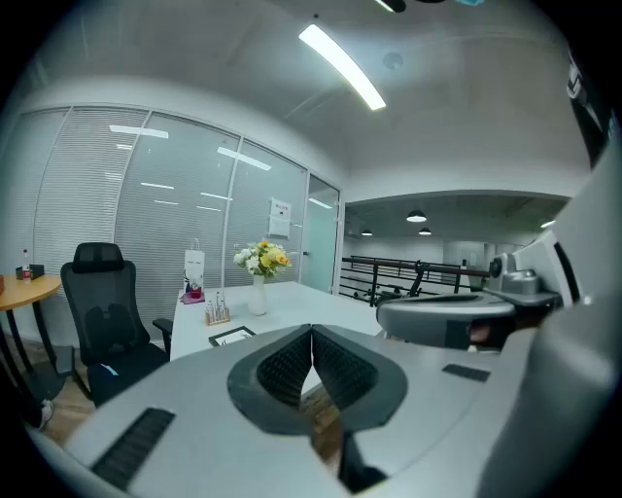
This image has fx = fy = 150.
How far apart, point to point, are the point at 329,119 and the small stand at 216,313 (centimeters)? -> Approx. 342.9 cm.
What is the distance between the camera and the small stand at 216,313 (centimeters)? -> Approx. 52.8 cm.
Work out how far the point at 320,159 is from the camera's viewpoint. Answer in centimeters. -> Approx. 229.1 cm.
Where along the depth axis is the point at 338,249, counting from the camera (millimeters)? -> Approx. 2659 mm.
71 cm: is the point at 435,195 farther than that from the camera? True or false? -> True.
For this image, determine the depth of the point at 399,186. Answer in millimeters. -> Approx. 2065 mm.
